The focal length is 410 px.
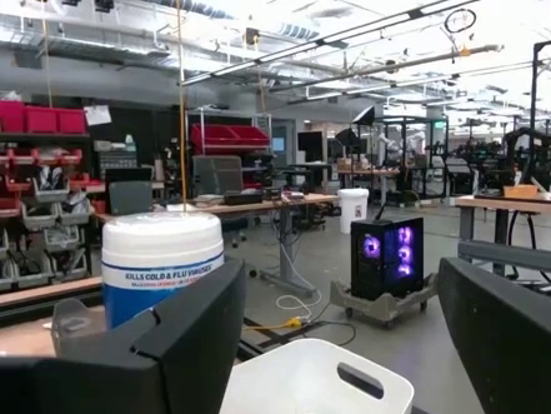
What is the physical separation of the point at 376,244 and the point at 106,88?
4049 mm

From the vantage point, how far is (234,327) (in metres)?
0.093

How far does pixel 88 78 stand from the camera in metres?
4.821

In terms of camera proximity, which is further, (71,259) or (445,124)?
(445,124)

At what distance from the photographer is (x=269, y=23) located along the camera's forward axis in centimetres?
436.2

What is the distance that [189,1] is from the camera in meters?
3.813

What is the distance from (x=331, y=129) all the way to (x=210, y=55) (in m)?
1.799

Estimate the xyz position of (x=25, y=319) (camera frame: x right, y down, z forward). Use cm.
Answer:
(-43.7, 19.8, 73.5)

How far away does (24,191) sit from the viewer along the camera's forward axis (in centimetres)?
223.6

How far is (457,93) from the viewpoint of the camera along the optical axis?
4961 mm

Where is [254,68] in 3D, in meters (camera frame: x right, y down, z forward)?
(-0.264, -1.789, 5.221)

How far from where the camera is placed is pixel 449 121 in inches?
193.74

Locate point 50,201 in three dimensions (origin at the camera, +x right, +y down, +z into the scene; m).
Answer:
(-1.228, -0.028, 2.284)

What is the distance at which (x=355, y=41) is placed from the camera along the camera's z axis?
499.1 cm

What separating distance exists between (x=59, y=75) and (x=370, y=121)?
3654 millimetres

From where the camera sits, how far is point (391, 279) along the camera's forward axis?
2178 mm

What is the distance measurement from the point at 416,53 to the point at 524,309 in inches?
224.20

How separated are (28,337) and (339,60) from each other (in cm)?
517.9

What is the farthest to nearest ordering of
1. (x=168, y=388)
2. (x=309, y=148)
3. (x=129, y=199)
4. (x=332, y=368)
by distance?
(x=309, y=148) > (x=129, y=199) > (x=332, y=368) > (x=168, y=388)

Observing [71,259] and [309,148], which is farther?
[309,148]

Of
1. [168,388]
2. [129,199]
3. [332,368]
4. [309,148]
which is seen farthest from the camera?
[309,148]

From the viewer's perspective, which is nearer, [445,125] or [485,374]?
[485,374]

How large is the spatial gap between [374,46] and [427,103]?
1006 mm
